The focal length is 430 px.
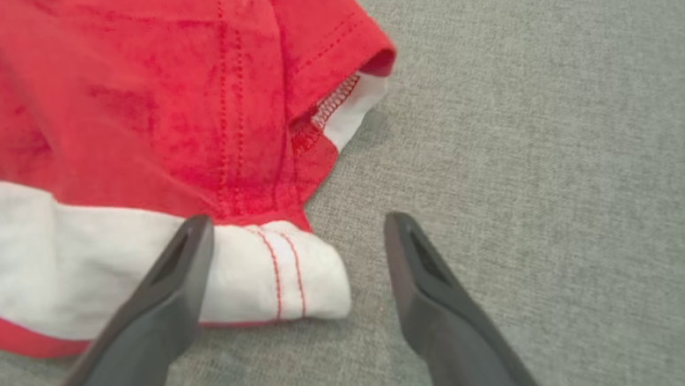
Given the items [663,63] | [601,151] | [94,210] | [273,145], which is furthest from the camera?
[663,63]

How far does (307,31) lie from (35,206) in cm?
9.1

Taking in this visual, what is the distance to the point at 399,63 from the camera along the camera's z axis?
0.173 meters

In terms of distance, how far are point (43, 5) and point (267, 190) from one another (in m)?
0.083

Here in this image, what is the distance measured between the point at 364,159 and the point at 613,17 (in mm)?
130

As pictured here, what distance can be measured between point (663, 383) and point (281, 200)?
0.339 feet

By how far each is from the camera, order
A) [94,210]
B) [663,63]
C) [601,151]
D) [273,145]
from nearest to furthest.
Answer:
1. [94,210]
2. [273,145]
3. [601,151]
4. [663,63]

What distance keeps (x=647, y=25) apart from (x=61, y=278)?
230 mm

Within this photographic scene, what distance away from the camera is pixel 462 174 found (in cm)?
14.2

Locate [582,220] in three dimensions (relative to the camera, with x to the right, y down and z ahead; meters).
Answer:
(0.069, 0.008, 0.134)

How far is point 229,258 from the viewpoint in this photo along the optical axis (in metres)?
0.103

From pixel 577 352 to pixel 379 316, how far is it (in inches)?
1.90

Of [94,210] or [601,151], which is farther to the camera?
[601,151]

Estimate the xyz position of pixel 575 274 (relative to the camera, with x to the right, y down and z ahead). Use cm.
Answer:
(6.2, 2.2, 12.5)

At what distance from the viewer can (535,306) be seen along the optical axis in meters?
0.120

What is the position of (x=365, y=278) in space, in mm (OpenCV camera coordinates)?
(7, 24, 123)

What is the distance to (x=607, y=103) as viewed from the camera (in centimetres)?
16.1

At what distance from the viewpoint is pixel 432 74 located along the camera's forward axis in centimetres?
16.9

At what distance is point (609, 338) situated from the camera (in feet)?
0.381

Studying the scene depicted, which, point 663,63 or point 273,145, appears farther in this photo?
point 663,63

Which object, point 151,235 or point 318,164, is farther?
point 318,164

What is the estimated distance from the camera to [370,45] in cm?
12.9

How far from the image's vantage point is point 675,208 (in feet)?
0.449
